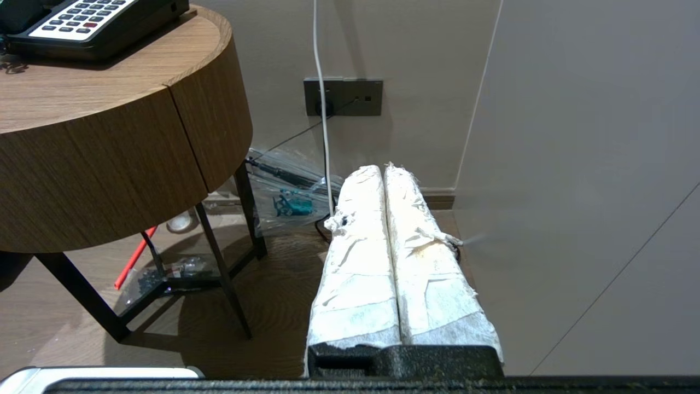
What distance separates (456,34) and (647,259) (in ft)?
1.71

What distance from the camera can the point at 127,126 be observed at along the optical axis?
34.0cm

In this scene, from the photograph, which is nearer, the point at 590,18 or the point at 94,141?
the point at 94,141

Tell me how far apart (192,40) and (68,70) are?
13.4cm

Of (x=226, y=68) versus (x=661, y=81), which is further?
(x=226, y=68)

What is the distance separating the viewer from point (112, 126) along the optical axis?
0.33m

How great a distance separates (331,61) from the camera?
28.55 inches

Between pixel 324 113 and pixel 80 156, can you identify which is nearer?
pixel 80 156

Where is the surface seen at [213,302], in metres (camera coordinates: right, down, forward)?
(-0.325, 0.244, 0.829)

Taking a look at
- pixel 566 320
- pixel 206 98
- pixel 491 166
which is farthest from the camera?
pixel 491 166

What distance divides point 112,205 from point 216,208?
67.7 cm

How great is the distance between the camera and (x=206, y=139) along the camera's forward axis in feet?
1.40

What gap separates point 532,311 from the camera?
0.59 metres

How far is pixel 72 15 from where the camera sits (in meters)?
0.40

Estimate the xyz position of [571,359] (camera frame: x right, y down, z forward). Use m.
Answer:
(0.308, 0.225, 0.487)

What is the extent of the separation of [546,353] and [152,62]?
2.236 feet

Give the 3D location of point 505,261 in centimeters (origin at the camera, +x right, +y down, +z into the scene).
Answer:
(30.6, 12.5, 69.7)

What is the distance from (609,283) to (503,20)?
50.0cm

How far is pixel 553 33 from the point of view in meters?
0.49

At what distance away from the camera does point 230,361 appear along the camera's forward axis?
0.74 meters

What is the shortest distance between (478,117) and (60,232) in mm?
770

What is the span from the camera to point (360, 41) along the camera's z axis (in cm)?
69.8

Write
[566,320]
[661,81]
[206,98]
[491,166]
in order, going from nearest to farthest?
1. [661,81]
2. [206,98]
3. [566,320]
4. [491,166]
